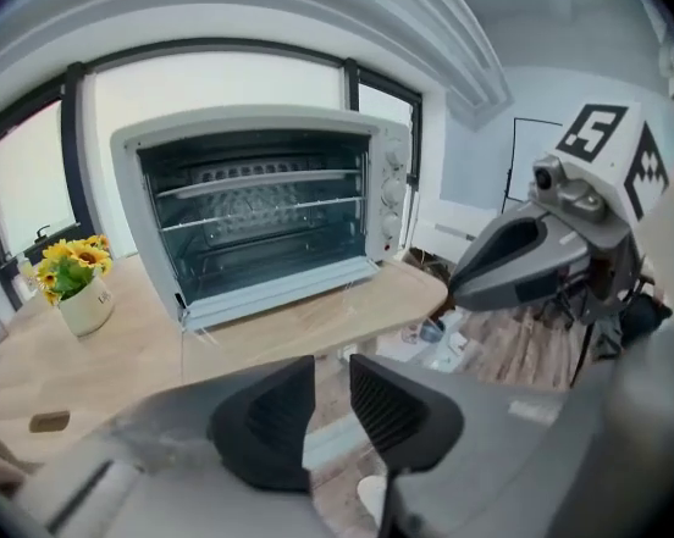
the depth at the spot at column 343, row 226? Answer: Depth: 38.9 centimetres.
Order the spot at column 244, row 234 and the spot at column 342, row 260 by distance to the camera: which is closest? Answer: The spot at column 342, row 260 is nearer.
i need the depth for the spot at column 349, row 162 Answer: The depth is 30.6 centimetres.
Of the spot at column 319, row 121 and the spot at column 333, row 282, which is a longer way from the camera? Answer: The spot at column 333, row 282.
Based on this photo, what's the distance between the spot at column 319, row 121 and the spot at column 244, row 234? Answer: Straight line: 34.5 centimetres.
Depth of the spot at column 182, row 367 from the viewer? Answer: Somewhere near 16.6 centimetres.
How far is the spot at column 333, row 282 to the spot at column 343, row 226? Answer: 14.6 centimetres or so.
